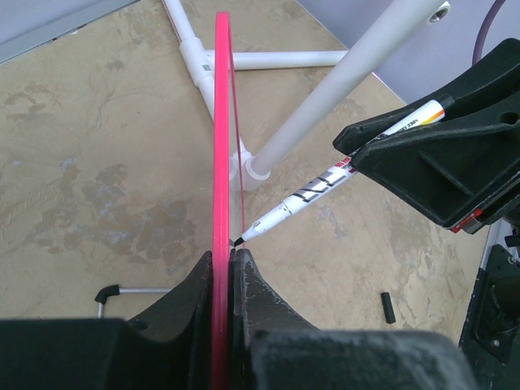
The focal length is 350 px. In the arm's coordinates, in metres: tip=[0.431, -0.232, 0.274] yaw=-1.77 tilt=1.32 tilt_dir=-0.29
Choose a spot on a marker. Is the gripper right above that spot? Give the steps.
Marker: pixel (428, 114)
Going straight down, the gripper lands at: (154, 324)
Offset right in the image ~ 0.091 m
Offset up in the image ~ 0.071 m
Image right, in the arm's axes = (cos(yaw), sin(yaw)) = (cos(-1.77), sin(-1.77)) = (-0.198, -0.980)
Image up, in the arm's axes = (-sin(yaw), cos(yaw)) = (0.980, -0.198)
Move = offset right * image right + offset up * image up = 0.091 * (-0.198, -0.980) + 0.071 * (0.980, -0.198) = (0.052, -0.103) m
Target = tip + move = (0.431, -0.232) + (0.052, -0.103) = (0.483, -0.335) m
Length of the move = sqrt(0.052**2 + (-0.103)**2) = 0.115 m
Lined up (within 0.02 m)? 0.115 >= 0.02, so no
